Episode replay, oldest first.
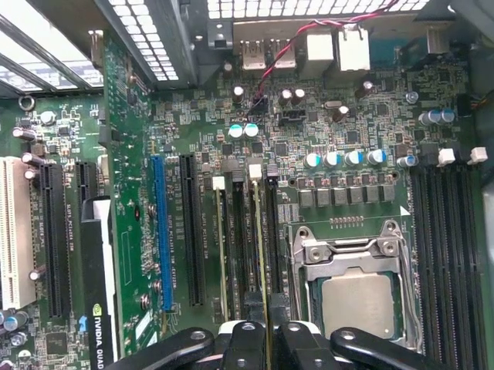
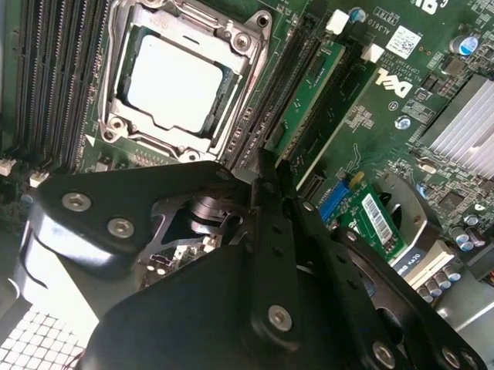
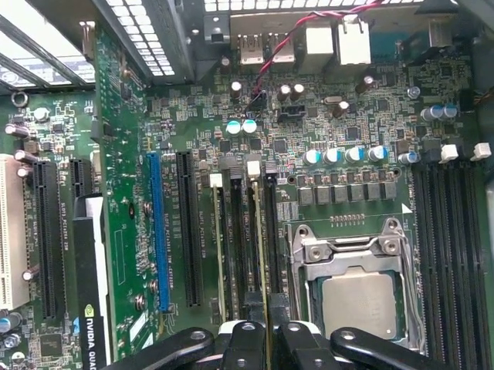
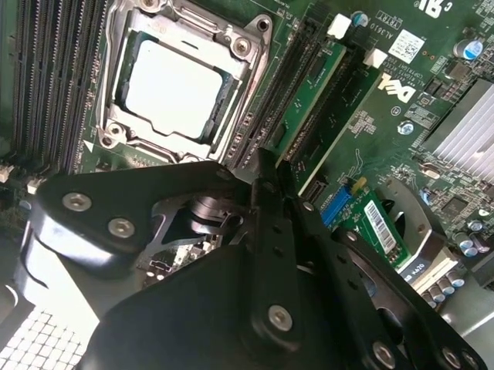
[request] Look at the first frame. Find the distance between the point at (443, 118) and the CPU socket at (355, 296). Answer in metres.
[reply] 0.12 m
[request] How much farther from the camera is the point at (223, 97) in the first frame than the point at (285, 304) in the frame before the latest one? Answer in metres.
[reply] 0.05 m
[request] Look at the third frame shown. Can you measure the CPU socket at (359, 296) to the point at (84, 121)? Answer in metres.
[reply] 0.19 m
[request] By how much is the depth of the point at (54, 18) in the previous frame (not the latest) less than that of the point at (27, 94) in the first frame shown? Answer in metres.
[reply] 0.07 m
